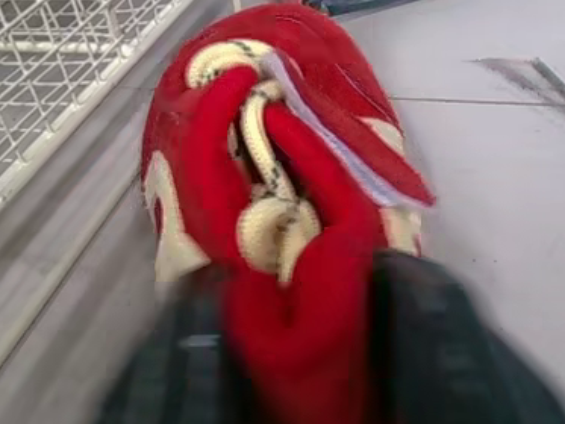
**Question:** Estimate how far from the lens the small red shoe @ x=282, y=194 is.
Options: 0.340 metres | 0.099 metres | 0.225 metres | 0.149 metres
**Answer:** 0.099 metres

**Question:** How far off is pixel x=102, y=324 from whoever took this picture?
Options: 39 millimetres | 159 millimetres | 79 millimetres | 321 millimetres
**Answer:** 159 millimetres

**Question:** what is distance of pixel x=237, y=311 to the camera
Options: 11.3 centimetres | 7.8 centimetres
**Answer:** 7.8 centimetres

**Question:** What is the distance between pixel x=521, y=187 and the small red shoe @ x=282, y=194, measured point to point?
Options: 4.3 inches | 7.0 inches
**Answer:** 4.3 inches

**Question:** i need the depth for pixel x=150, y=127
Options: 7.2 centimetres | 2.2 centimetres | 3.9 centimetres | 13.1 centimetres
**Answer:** 13.1 centimetres

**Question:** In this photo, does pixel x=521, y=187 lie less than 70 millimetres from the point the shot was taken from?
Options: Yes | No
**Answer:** No

